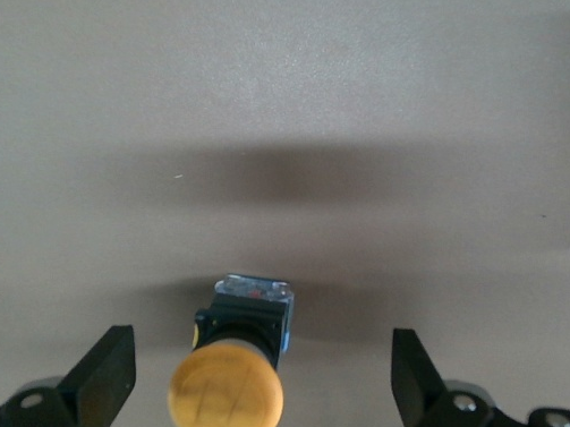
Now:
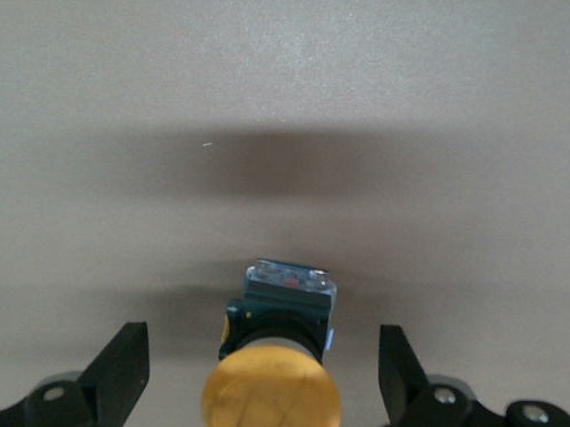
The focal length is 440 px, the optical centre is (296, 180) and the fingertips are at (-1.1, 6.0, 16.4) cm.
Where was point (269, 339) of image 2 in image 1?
[226, 340]
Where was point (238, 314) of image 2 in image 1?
[205, 321]
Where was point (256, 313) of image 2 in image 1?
[221, 320]
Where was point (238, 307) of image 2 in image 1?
[205, 316]
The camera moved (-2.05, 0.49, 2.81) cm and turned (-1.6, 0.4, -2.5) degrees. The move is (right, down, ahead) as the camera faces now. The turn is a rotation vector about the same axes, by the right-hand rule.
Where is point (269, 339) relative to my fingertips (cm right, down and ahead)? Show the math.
In image 1: (226, 340)
Lens distortion: small
With the camera's turn undone = (226, 340) rotated by (1.6, -0.4, 2.5) degrees = (217, 323)
Disparity in x = 217 − 269 = -52 px
Pixels from centre = 217 − 296 = -79 px
Depth = (focal length × move right − pixels from centre × move ahead) / disparity = (440 × (-2.05) − (-79) × 2.81) / (-52) = (-902 − (-221.99)) / (-52) = -680.01 / (-52) = 13.1 cm
Right of the camera = (x − centre x) × depth / focal length = (269 − 296) × 13.1 / 440 = -0.8 cm
Down from the camera = (y − centre y) × depth / focal length = (339 − 180) × 13.1 / 440 = 4.7 cm
Offset = (right, down, depth) − fingertips = (-0.8, 4.7, 13.1) − (-1.1, 6.0, 16.4) = (0.3, -1.3, -3.3) cm
Is that point where the fingertips would close? maybe
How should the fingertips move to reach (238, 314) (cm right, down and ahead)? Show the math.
In image 1: (205, 321)
Lens distortion: small
With the camera's turn undone = (205, 321) rotated by (1.6, -0.4, 2.5) degrees = (197, 304)
Disparity in x = 197 − 238 = -41 px
Pixels from centre = 197 − 296 = -99 px
Depth = (focal length × move right − pixels from centre × move ahead) / disparity = (440 × (-2.05) − (-99) × 2.81) / (-41) = (-902 − (-278.19)) / (-41) = -623.81 / (-41) = 15.2 cm
Right of the camera = (x − centre x) × depth / focal length = (238 − 296) × 15.2 / 440 = -2.0 cm
Down from the camera = (y − centre y) × depth / focal length = (314 − 180) × 15.2 / 440 = 4.6 cm
Offset = (right, down, depth) − fingertips = (-2.0, 4.6, 15.2) − (-1.1, 6.0, 16.4) = (-0.9, -1.4, -1.2) cm
Is that point where the fingertips would close? maybe
